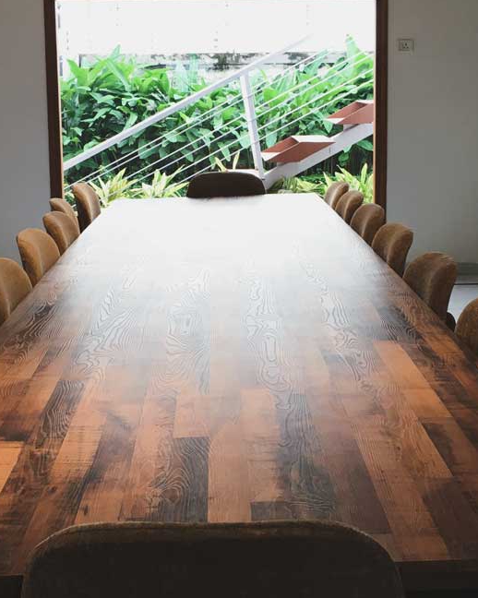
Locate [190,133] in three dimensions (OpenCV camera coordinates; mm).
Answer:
(-494, -1683, 12700)

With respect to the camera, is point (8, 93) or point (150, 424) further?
point (8, 93)

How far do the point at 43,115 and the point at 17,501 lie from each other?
7.22 metres

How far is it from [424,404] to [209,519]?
0.76 metres

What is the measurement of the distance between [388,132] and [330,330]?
5.94 metres

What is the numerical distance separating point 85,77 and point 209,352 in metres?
10.1

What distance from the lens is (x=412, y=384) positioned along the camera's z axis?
2.56 metres

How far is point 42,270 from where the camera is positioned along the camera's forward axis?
15.0 feet

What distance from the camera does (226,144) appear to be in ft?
41.9

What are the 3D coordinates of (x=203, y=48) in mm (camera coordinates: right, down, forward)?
(-371, -2605, 13034)

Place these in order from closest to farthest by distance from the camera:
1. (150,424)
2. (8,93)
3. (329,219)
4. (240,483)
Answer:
(240,483) < (150,424) < (329,219) < (8,93)

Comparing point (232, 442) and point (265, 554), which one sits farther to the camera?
point (232, 442)

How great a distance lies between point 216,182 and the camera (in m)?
7.61

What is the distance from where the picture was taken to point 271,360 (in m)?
2.80

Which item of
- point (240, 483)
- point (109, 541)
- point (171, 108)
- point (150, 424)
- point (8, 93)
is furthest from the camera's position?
point (171, 108)

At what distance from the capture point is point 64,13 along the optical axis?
1315 cm

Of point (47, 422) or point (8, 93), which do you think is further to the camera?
point (8, 93)

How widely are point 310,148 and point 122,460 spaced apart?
1040 centimetres

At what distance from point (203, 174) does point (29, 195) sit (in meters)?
1.84

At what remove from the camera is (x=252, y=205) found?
22.6ft

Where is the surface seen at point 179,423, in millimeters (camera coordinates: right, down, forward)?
(-110, 229, 2272)

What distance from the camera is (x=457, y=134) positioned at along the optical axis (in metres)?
8.97

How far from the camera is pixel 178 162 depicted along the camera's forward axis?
12.9 metres
